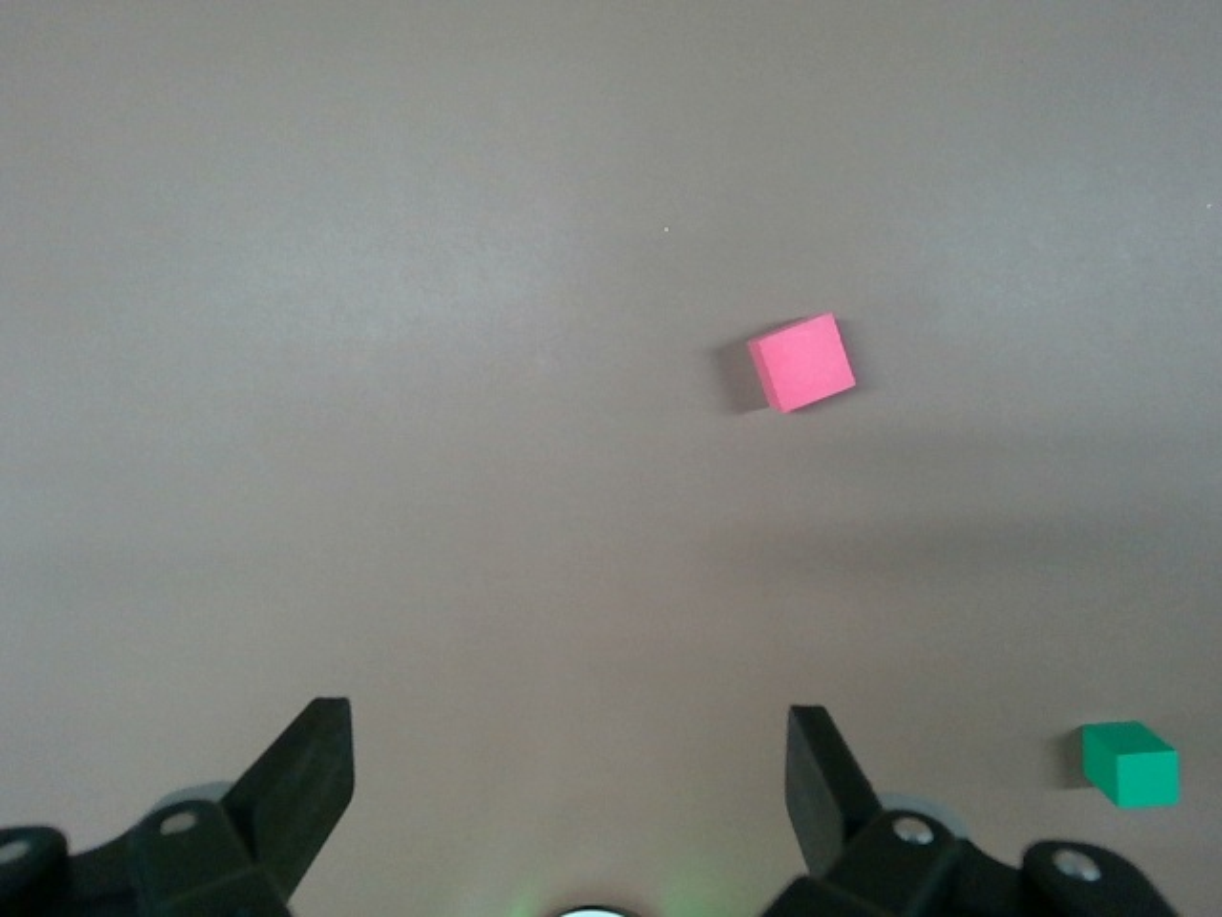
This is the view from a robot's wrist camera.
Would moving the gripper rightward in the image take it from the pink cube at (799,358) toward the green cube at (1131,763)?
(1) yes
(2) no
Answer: 1
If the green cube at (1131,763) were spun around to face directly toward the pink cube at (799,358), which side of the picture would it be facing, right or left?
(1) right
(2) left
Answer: 2
